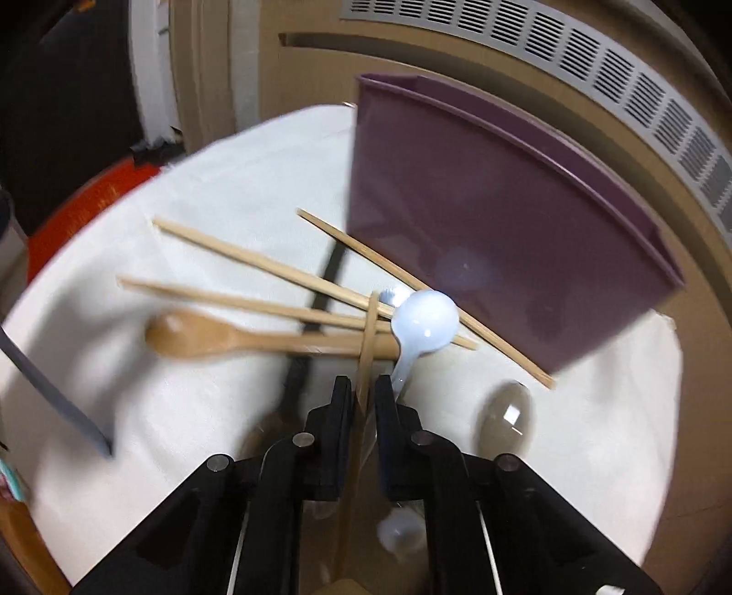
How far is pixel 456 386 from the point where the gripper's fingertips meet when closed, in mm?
48

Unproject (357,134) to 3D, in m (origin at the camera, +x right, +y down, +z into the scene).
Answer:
(-0.004, -0.091, 0.126)

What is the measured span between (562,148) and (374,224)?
130 mm

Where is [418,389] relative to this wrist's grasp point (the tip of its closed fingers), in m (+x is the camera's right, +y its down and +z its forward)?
(0.026, 0.003, 0.007)

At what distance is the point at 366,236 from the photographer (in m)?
0.174

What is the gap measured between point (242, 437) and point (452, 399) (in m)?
0.105

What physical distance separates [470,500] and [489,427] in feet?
0.285

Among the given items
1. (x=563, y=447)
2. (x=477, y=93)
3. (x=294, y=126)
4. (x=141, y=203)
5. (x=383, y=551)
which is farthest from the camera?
(x=294, y=126)

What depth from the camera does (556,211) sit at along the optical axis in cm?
8.8

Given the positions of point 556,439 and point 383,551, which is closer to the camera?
point 383,551

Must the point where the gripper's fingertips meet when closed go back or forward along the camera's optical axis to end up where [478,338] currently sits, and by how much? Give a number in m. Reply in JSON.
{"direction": "forward", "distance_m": 0.028}

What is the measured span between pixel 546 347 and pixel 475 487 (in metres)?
0.106

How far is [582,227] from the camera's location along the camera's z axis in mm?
84

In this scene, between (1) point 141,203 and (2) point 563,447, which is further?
(1) point 141,203

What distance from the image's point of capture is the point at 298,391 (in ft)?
0.421

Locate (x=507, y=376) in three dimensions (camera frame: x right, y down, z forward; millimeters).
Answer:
(82, 38, 145)

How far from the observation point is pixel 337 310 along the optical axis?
0.155 m

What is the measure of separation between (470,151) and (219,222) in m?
0.172

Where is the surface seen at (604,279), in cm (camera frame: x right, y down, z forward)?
(10.4, -1.3, 8.9)

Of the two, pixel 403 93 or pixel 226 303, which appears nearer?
pixel 403 93

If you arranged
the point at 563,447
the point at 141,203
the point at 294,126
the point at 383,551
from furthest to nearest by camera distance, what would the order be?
the point at 294,126 > the point at 141,203 > the point at 563,447 > the point at 383,551

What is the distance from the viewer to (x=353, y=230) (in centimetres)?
17.9

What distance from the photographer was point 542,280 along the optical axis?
0.113 meters

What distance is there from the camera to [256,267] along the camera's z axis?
0.535ft

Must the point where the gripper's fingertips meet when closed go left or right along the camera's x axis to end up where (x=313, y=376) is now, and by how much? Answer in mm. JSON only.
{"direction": "left", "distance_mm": 26}

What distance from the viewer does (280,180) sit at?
0.212 m

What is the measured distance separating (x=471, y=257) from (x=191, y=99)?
0.557 metres
